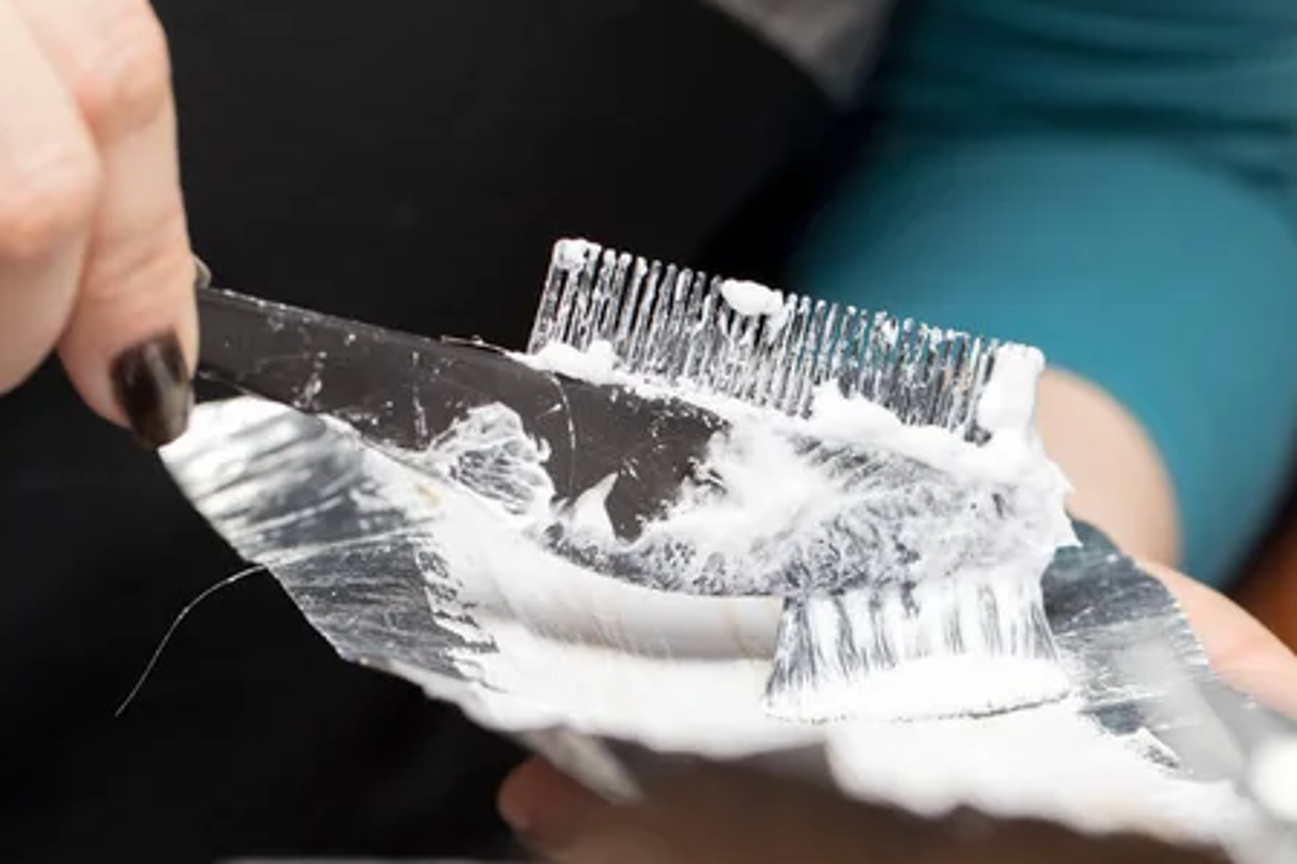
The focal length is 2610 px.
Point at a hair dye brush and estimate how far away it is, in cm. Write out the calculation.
Pixel: (720, 469)
Opposite edges: (200, 304), (1041, 564)
Size in the image = sqrt((1041 - 200)^2 + (564 - 304)^2) = 880 px
True size ≈ 10.0 cm
Depth = focal length * true size / size in the image = 2610 * 10.0 / 880 = 29.7 cm
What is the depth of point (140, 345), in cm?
26.7
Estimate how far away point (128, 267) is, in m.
0.265
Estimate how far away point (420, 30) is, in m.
0.363
